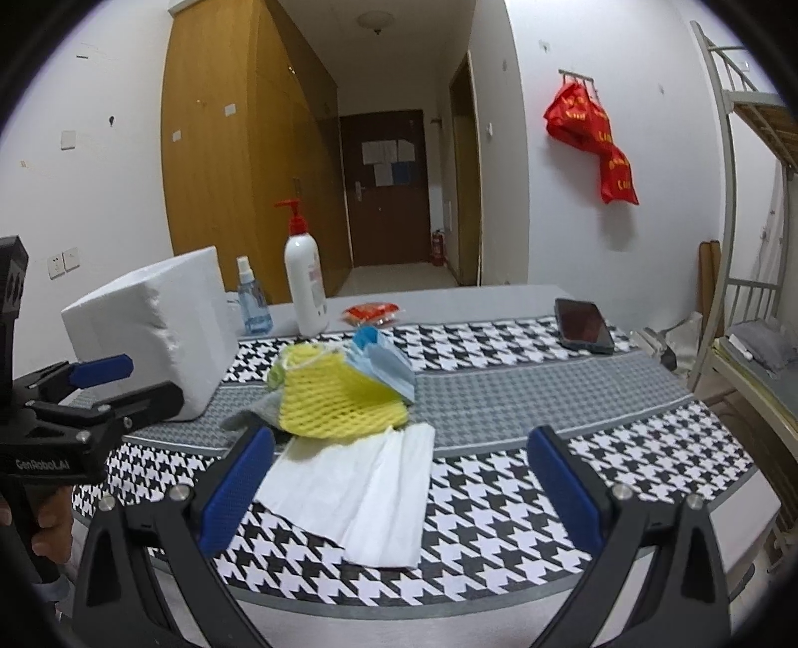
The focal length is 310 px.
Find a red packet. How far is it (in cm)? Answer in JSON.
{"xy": [371, 312], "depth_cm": 44.0}
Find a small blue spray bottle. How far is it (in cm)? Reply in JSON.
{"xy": [252, 303], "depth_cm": 44.5}
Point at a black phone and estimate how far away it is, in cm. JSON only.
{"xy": [583, 324], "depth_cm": 38.4}
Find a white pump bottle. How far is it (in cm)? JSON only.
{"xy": [304, 283], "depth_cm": 40.1}
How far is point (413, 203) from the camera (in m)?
3.581
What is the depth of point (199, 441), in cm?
24.5
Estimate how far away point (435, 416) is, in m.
0.268
